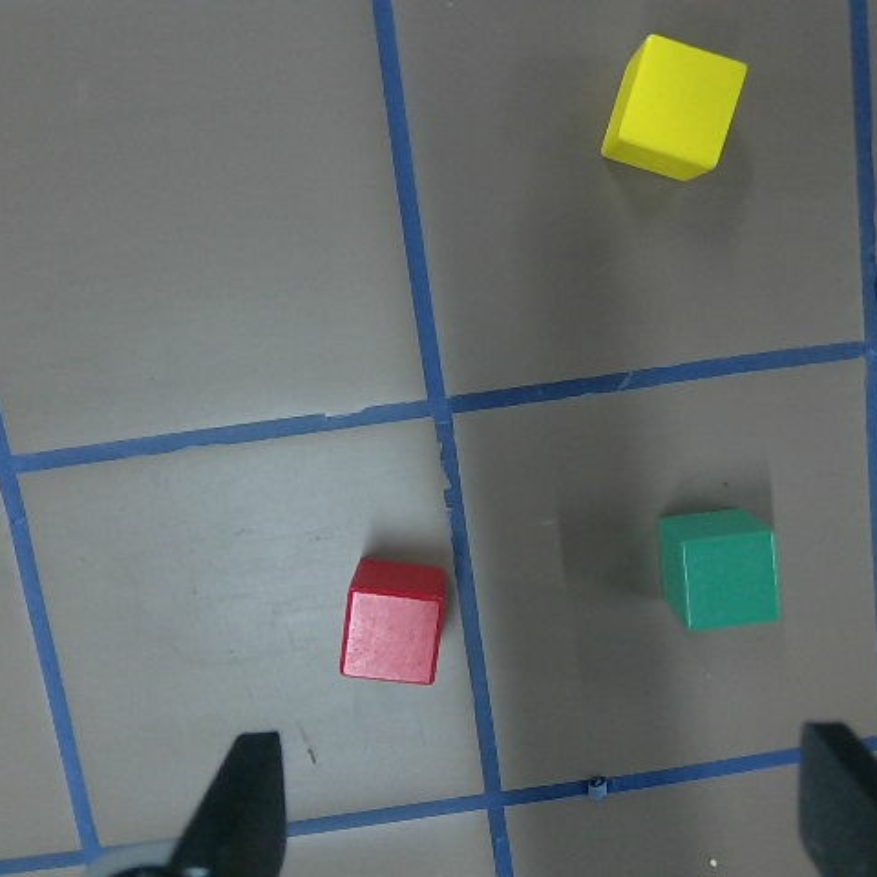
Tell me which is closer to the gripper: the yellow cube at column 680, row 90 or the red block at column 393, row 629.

The red block.

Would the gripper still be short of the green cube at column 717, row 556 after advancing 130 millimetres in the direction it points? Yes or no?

Yes.

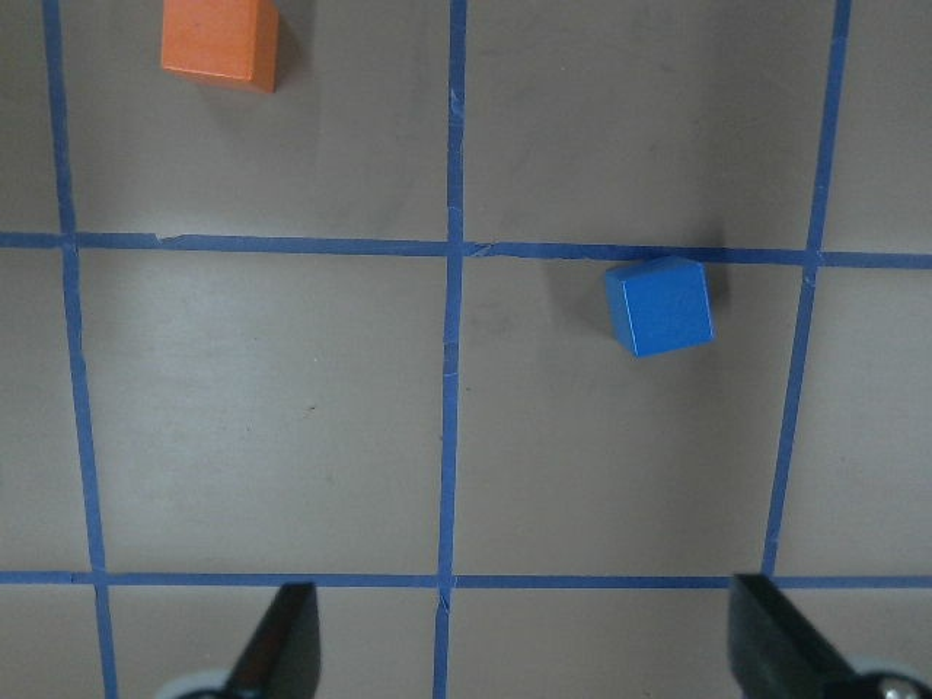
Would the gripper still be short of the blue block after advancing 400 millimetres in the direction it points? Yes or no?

No.

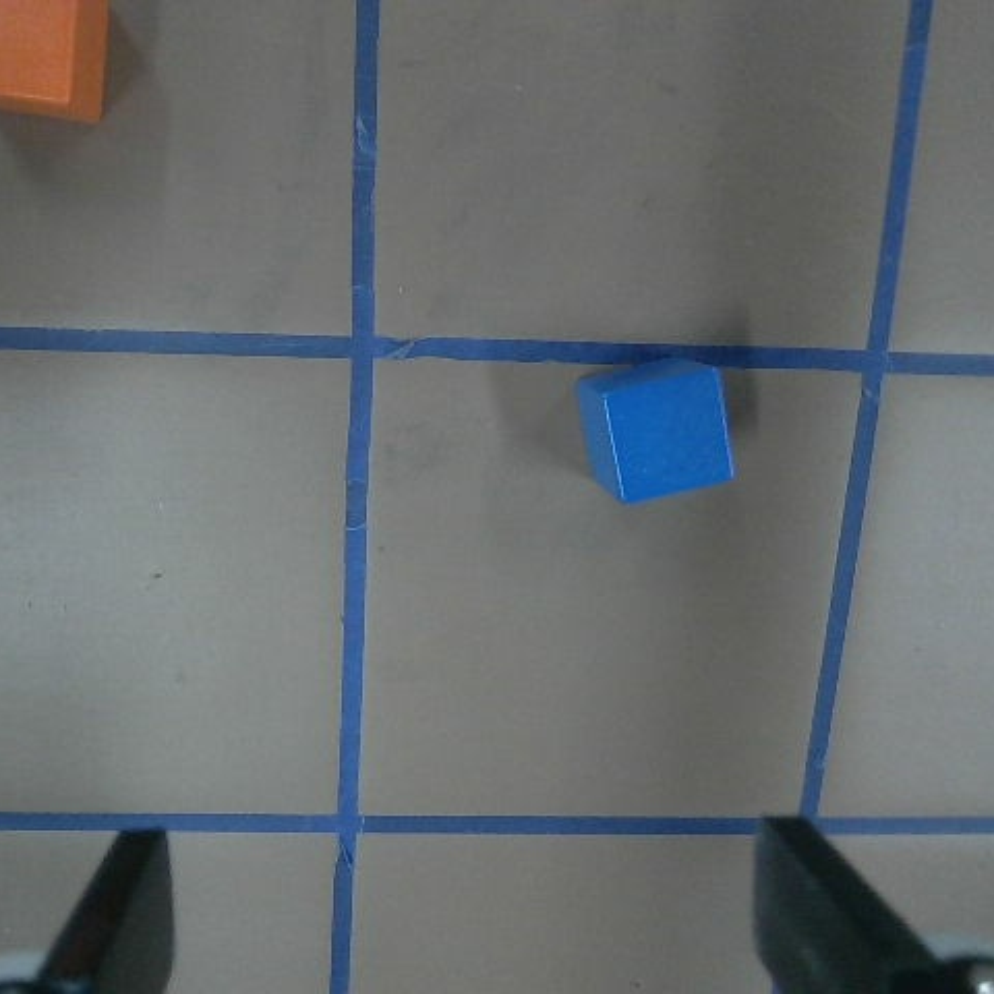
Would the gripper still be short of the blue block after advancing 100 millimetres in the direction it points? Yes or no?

Yes.

